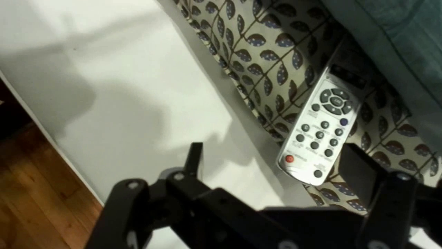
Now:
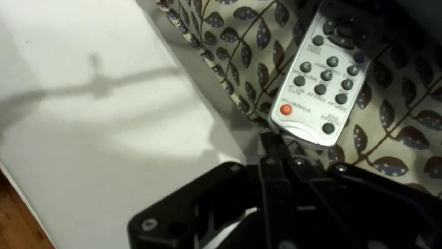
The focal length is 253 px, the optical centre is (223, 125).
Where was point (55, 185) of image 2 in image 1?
[111, 172]
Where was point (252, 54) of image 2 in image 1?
[272, 87]
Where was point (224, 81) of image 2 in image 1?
[247, 98]
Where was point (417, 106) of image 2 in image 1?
[387, 137]
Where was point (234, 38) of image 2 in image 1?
[259, 72]
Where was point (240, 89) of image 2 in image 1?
[260, 108]
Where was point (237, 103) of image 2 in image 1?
[256, 116]
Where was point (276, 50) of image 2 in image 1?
[291, 87]
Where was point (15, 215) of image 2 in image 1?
[39, 179]
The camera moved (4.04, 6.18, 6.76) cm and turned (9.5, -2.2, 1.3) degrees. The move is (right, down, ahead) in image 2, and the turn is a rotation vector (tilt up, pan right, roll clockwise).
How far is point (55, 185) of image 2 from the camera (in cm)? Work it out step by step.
Same point in image 1: (111, 172)
Lens distortion: small
With the camera's turn undone = (111, 172) rotated by (-9.5, 2.2, -1.3) degrees = (119, 219)
Parallax in x = 119 - 55 = 64 px
Pixels from centre = 119 - 223 = -104 px
Depth = (focal length × move right - pixels from centre × move ahead) / parallax = (253 × 4.04 - (-104) × 6.76) / 64 = (1022.12 - (-703.04)) / 64 = 1725.16 / 64 = 27.0 cm
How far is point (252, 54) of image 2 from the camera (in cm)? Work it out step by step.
Same point in image 1: (272, 87)
Lens distortion: small
With the camera's turn undone = (272, 87) rotated by (-9.5, 2.2, -1.3) degrees = (281, 128)
Parallax in y = 128 - 54 = 74 px
Pixels from centre = 128 - 125 = 3 px
Depth = (focal length × move down - pixels from centre × move ahead) / parallax = (253 × 6.18 - 3 × 6.76) / 74 = (1563.54 - 20.28) / 74 = 1543.26 / 74 = 20.9 cm
